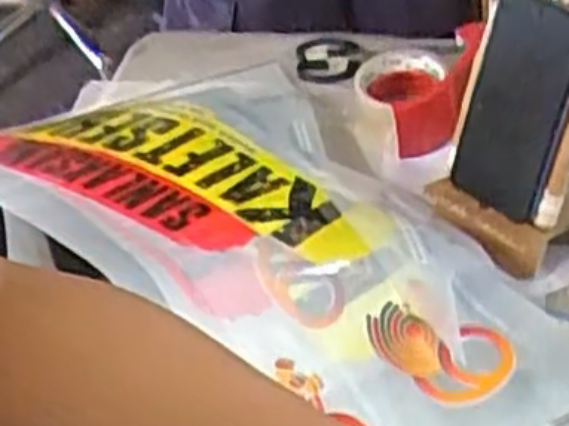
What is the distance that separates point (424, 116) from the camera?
3.045ft

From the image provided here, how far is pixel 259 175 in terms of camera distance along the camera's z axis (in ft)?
2.615

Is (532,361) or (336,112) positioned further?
(336,112)

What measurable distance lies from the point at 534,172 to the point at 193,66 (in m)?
0.454

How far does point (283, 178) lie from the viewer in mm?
806

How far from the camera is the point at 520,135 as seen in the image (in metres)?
0.802

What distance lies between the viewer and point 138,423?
1.046 ft

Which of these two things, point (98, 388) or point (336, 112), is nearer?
point (98, 388)

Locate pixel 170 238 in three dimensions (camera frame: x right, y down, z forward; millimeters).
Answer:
(-76, 17, 677)

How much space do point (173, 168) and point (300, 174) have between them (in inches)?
5.13

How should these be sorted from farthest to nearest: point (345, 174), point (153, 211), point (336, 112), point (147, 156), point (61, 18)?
1. point (61, 18)
2. point (336, 112)
3. point (345, 174)
4. point (147, 156)
5. point (153, 211)

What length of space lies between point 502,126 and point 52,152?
1.180ft

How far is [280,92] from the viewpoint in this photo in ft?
3.188

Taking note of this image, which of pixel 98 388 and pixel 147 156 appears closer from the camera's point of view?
pixel 98 388

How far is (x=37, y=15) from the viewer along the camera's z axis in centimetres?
266.2

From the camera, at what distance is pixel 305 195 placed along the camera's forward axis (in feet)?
2.602

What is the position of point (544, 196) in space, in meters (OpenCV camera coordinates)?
(0.200, -0.013, 0.776)

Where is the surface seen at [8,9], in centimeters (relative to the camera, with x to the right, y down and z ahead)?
(-75.3, -55.5, 274.6)

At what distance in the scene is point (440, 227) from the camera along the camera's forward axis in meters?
0.814

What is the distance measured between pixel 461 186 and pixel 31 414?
0.558m

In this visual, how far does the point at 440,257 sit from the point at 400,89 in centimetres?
31.1

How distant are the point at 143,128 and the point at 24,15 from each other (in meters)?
1.999

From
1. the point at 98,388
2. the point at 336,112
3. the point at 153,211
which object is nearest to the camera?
the point at 98,388
